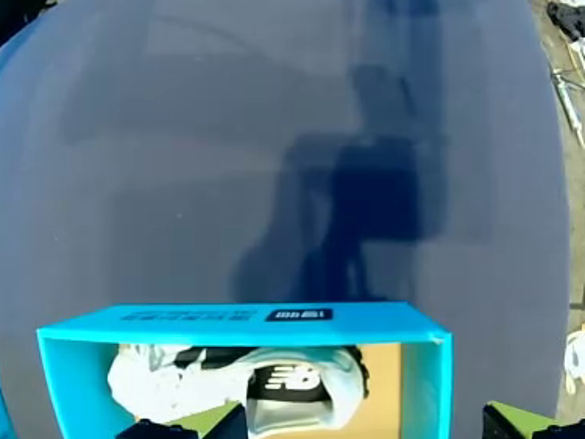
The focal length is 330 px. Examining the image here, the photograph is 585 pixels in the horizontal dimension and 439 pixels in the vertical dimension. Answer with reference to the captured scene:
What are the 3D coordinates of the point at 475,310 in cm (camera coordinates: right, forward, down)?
(20.7, 32.4, 10.0)

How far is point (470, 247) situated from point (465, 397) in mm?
185

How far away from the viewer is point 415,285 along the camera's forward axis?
33.6 cm

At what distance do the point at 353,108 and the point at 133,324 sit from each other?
319mm

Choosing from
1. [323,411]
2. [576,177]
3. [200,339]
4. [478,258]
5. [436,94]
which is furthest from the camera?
[576,177]

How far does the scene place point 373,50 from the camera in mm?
373

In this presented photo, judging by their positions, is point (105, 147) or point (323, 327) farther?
point (105, 147)

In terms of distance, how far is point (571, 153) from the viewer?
3.407 ft

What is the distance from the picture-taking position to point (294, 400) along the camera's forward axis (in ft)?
0.942

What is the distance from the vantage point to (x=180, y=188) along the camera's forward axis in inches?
15.03

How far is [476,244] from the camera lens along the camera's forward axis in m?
0.332

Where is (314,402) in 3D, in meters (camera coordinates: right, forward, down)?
(0.015, 0.280, 0.172)

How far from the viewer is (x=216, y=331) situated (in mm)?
230

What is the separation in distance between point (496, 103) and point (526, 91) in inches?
2.42

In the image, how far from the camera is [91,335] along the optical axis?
0.757 feet

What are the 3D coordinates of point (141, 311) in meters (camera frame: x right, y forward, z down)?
(-0.168, 0.323, 0.089)

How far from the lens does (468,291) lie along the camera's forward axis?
32.7cm

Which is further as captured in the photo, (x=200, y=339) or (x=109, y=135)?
(x=109, y=135)

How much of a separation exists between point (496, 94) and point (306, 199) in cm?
28.1

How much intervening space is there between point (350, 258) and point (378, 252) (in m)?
0.031

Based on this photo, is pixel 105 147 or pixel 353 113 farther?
pixel 105 147

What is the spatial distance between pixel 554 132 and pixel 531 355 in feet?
1.009

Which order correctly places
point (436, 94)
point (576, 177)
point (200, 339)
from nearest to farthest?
1. point (200, 339)
2. point (436, 94)
3. point (576, 177)
